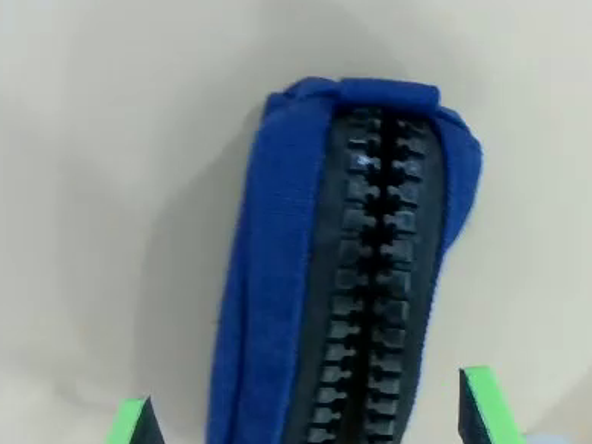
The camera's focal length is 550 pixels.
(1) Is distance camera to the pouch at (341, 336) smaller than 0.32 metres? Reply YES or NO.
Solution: YES.
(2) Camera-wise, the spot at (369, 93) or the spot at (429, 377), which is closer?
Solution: The spot at (369, 93).
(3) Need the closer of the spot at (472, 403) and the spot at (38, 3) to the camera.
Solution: The spot at (472, 403).
